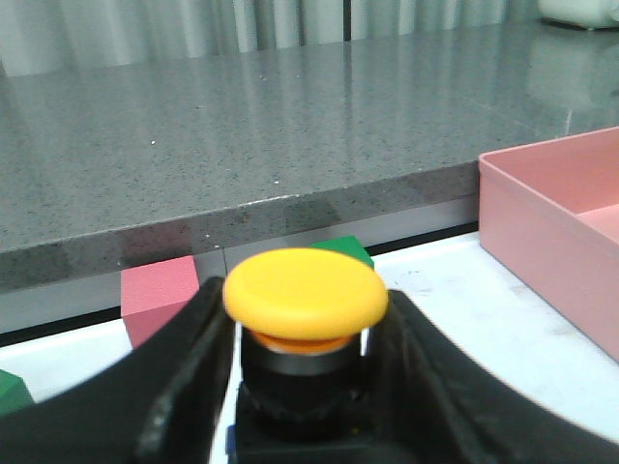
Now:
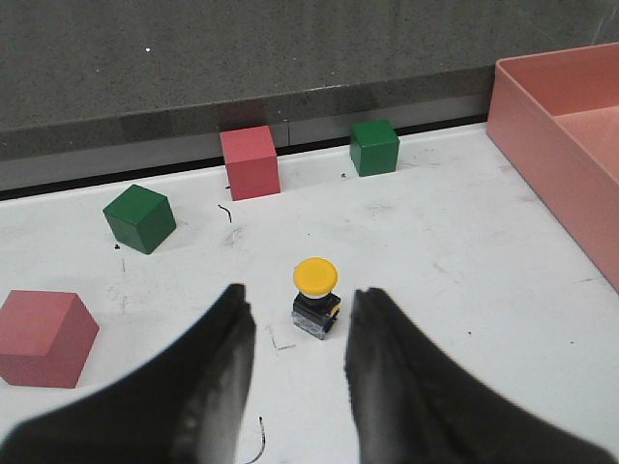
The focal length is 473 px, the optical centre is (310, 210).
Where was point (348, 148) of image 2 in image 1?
hidden
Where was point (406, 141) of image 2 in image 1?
[382, 262]
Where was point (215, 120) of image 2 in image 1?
[114, 253]
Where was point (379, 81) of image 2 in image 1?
[338, 188]
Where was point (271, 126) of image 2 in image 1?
[197, 255]
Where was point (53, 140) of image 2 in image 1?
out of view
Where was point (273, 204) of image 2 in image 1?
hidden
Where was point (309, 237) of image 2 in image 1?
hidden
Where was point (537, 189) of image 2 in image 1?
[569, 315]
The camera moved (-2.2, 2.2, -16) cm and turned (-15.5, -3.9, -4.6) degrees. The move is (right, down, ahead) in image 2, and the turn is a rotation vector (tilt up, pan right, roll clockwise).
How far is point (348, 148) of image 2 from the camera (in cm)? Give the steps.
Same point in image 1: hidden, so can't triangulate
Estimated depth ≈ 63.7 cm
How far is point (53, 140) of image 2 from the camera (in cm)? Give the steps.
Same point in image 1: out of view, so can't triangulate
Estimated depth ≈ 54.3 cm
